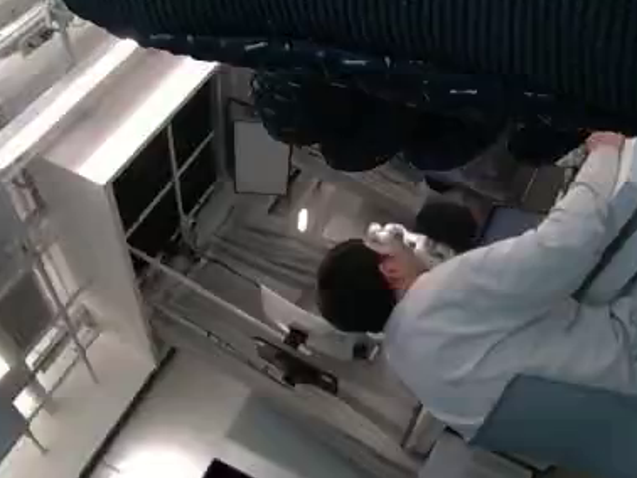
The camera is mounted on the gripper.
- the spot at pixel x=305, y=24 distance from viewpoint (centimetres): 7.8
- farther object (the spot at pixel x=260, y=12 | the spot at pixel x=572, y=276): spot at pixel x=572, y=276
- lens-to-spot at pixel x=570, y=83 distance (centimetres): 7.0
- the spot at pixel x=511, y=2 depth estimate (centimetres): 6.9
